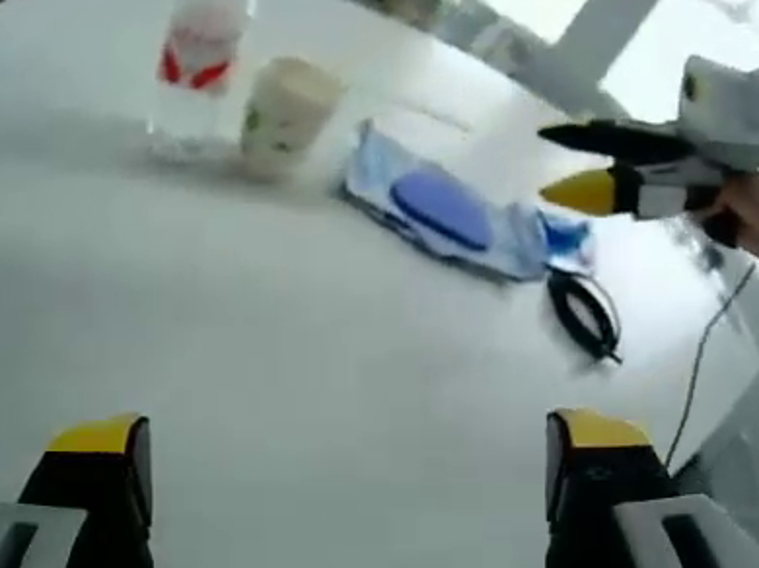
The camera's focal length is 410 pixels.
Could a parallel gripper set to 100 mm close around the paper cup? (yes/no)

Yes.

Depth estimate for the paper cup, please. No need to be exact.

276 mm.

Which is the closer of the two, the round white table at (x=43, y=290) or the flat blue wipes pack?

The round white table.

